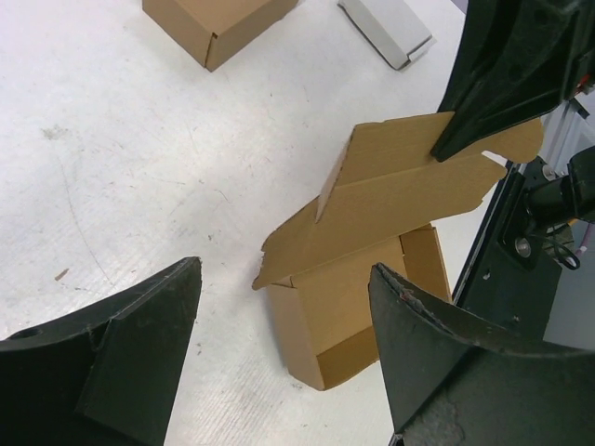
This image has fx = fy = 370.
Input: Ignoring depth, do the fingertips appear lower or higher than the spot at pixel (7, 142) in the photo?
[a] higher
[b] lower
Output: [b]
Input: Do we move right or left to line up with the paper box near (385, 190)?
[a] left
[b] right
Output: [b]
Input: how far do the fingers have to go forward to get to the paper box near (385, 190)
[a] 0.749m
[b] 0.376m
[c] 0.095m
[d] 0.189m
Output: [c]
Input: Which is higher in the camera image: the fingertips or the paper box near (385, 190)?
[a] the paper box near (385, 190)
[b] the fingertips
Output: [a]
